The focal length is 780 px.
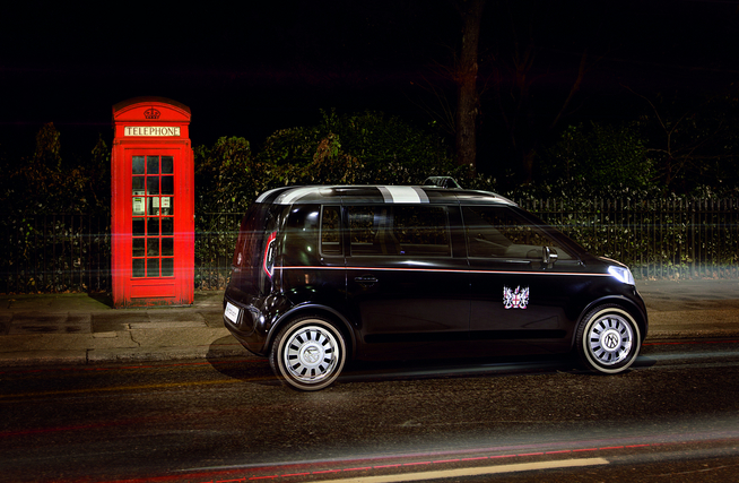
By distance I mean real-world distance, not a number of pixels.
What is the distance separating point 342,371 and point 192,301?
431 centimetres

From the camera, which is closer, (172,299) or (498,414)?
(498,414)

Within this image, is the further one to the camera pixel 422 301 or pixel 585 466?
pixel 422 301

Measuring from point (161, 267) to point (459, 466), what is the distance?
23.4 ft

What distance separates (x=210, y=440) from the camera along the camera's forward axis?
5.42 meters

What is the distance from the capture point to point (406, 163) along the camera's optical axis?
580 inches

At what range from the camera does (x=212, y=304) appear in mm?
11283

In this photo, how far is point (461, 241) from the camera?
281 inches

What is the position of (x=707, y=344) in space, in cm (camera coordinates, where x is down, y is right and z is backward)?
(121, 397, -910)

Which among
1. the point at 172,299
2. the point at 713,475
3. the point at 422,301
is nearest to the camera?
the point at 713,475

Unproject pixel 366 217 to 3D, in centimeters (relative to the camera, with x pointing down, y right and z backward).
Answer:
(-27, -3, -875)

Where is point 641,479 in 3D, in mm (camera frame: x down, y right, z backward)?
(1438, 1647, -4697)

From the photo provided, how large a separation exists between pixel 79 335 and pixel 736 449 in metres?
6.86

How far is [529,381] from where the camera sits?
7.18m

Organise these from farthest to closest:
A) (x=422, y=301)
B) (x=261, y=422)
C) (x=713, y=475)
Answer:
(x=422, y=301) → (x=261, y=422) → (x=713, y=475)

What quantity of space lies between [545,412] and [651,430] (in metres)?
0.82

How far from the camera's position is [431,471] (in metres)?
4.80

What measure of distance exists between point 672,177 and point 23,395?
20.2 m

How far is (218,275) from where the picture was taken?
12667 mm

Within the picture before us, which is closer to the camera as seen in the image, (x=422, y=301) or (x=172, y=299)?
(x=422, y=301)

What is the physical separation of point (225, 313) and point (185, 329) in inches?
75.9

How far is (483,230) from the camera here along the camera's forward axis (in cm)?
877

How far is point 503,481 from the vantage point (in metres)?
4.66
